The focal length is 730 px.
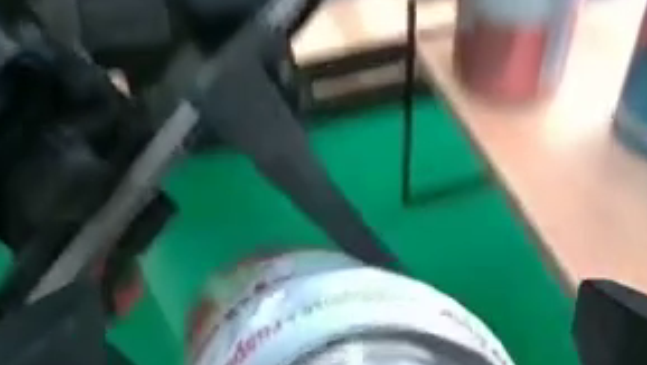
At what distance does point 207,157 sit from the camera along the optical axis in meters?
0.615

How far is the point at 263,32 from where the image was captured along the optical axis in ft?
0.608

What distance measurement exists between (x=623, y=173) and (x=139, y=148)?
0.264 metres

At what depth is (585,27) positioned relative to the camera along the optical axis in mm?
457

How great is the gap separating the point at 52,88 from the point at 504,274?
1.280ft

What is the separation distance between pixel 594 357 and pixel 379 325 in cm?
3.1

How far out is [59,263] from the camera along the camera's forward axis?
0.196 m

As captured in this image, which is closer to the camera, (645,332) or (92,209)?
(645,332)

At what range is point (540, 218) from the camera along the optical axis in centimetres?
35.5

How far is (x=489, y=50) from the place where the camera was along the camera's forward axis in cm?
39.3

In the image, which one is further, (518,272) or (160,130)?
(518,272)

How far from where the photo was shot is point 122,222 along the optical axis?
0.203 metres

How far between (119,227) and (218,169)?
0.401 meters

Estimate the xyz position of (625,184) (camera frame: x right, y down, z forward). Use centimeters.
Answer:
(14.9, 0.1, 36.6)

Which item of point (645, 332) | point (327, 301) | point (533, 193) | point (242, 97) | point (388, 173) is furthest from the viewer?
point (388, 173)

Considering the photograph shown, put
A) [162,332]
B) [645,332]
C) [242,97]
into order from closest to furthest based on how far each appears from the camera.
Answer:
[645,332] → [242,97] → [162,332]

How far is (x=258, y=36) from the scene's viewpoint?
0.605 feet

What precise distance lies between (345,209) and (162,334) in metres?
0.339

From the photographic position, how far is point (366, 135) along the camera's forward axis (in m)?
0.619

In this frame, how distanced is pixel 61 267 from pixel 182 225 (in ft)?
1.205

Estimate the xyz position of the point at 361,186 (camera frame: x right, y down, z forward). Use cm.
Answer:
(2.9, 0.4, 57.6)

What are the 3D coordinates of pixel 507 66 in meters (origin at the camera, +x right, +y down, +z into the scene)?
(0.098, -0.062, 0.396)

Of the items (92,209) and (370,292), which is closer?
(370,292)
